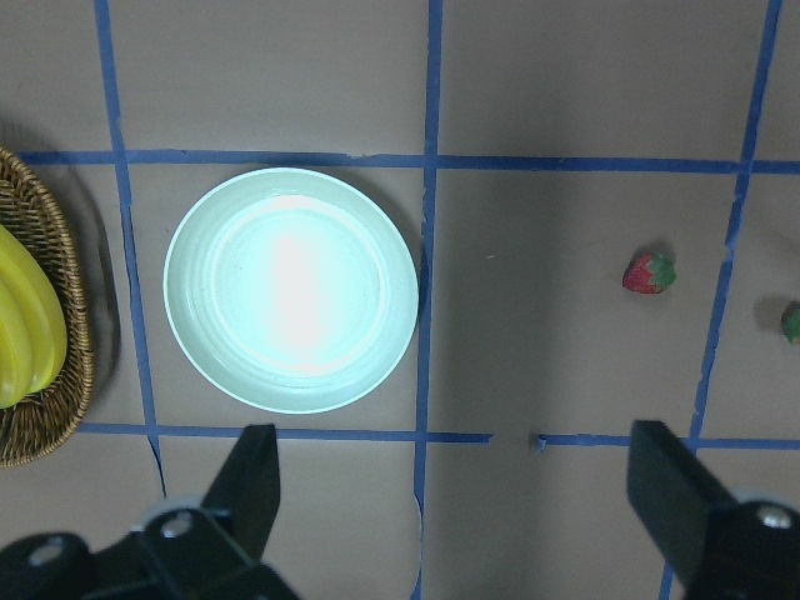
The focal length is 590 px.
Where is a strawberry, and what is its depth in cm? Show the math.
Location: (651, 271)
Edges: (649, 253), (649, 293)
Size in pixels = 293 - 253 = 40 px
True size ≈ 3.0 cm
Depth = focal length · true size / size in pixels = 590 · 3.0 / 40 = 44.2 cm
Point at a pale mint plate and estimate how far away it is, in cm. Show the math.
Location: (293, 296)
Edges: (199, 200), (380, 381)
Size in pixels = √((380 - 199)² + (381 - 200)²) = 256 px
True size ≈ 19.7 cm
Depth = focal length · true size / size in pixels = 590 · 19.7 / 256 = 45.4 cm
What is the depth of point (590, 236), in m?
0.459
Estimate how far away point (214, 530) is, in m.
0.101
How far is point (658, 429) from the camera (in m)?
0.136
